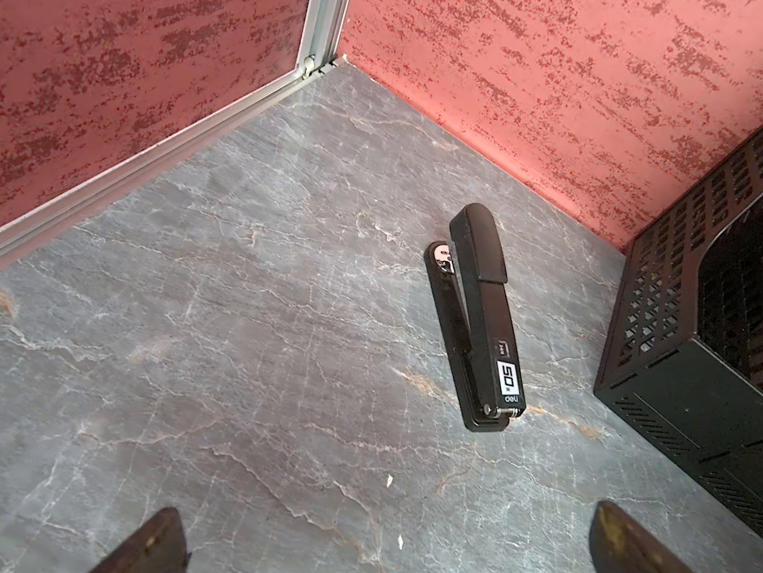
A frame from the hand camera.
What's the horizontal offset of the black stapler from the tool tip in this view?
Answer: Right by 6.2 centimetres
What's the along-axis gap between the gripper tips and the black stapler?
Answer: 17.4 centimetres
